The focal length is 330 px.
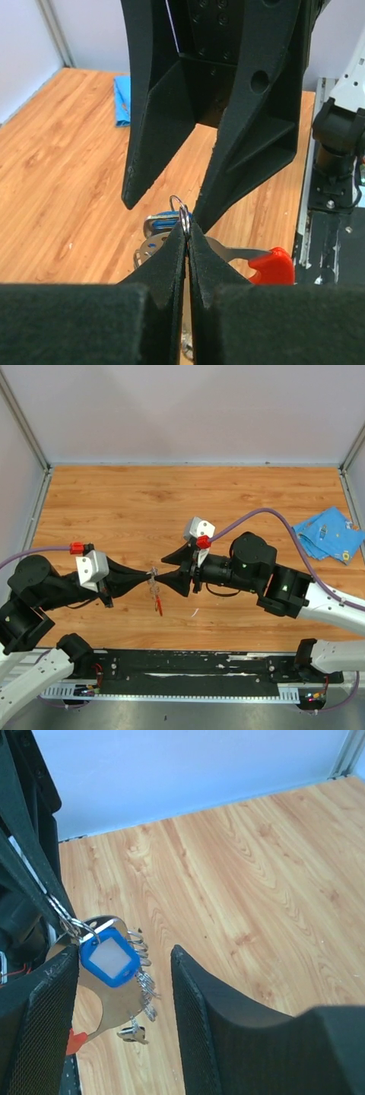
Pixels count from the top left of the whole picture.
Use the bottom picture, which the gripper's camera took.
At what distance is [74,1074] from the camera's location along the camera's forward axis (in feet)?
1.324

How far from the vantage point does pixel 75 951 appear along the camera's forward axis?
13.0cm

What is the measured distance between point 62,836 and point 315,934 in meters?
0.546

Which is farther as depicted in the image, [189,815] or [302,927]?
[189,815]

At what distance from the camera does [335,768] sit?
33.03 inches

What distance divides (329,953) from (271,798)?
1.260 feet

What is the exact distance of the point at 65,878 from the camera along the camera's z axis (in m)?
0.594

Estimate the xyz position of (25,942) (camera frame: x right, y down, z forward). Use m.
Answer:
(-0.216, 0.042, 0.426)

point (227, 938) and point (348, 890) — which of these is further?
point (348, 890)

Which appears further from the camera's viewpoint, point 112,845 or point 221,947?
point 112,845

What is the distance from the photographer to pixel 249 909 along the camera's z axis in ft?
1.861

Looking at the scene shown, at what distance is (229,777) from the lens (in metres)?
0.749

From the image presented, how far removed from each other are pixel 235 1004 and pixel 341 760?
2.955 feet

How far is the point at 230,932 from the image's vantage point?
53.9 cm

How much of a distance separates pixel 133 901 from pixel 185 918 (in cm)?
9.7

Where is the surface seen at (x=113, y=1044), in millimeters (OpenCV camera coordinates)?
(-92, 177, 427)

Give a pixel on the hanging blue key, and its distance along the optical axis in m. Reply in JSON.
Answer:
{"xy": [109, 961], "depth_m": 0.141}

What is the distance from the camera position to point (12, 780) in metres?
0.122
